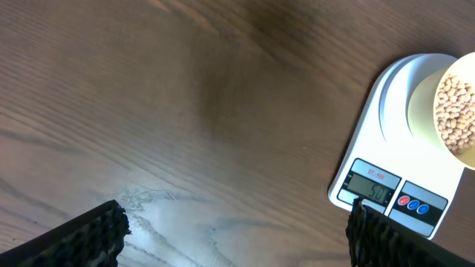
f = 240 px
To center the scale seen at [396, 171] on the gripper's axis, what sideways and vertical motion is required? right by 18.9 cm, down by 9.4 cm
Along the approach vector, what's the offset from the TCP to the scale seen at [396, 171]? 16.7 cm
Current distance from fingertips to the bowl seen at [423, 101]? 25.0 cm
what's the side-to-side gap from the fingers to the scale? right by 18.9 cm
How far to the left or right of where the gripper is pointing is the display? right by 14.5 cm
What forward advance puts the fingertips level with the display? 15.6 cm
